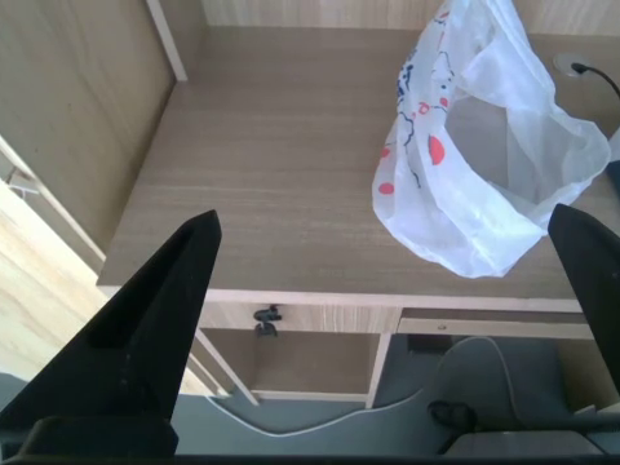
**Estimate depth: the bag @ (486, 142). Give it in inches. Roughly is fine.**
Approximately 21in

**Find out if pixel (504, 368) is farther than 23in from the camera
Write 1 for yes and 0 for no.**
1

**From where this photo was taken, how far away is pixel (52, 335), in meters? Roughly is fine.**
Approximately 0.71m

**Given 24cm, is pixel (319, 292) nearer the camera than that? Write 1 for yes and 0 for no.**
0

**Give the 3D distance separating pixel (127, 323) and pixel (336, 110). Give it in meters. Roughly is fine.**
Approximately 0.51m

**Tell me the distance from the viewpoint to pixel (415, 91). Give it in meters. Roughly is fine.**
Approximately 0.44m

